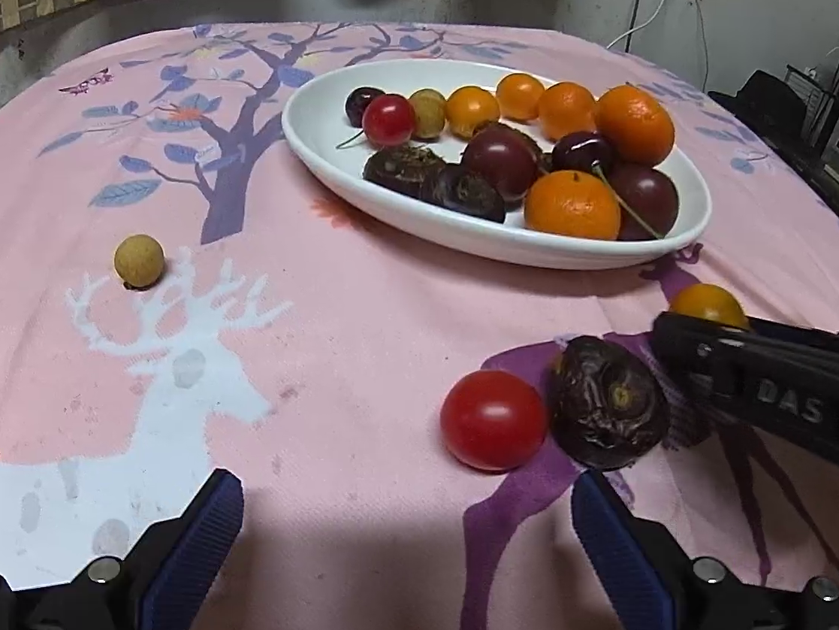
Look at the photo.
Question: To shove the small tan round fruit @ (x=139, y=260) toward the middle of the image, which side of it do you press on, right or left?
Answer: left

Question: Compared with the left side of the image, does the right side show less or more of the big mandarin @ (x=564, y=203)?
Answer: more

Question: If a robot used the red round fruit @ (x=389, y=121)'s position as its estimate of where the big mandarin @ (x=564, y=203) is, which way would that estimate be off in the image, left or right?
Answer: left

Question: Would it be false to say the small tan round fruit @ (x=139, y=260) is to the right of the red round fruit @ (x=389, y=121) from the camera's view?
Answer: yes

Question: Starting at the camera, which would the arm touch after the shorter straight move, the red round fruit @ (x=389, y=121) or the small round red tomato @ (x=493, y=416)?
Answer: the small round red tomato

